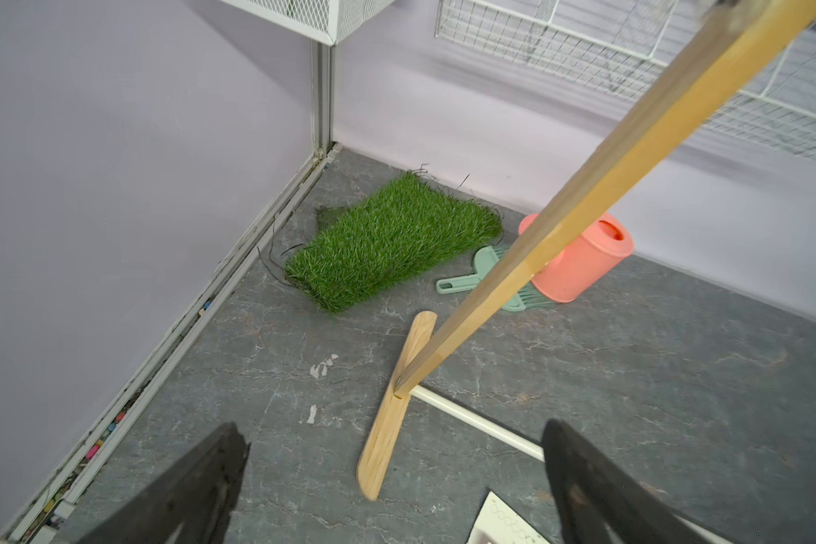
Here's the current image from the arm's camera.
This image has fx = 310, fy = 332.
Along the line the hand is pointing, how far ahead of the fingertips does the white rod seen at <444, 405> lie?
~7.6 in.
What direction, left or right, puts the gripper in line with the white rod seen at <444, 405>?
Right.
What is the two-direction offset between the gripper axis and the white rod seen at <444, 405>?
2.7 in right and 8.3 in down.
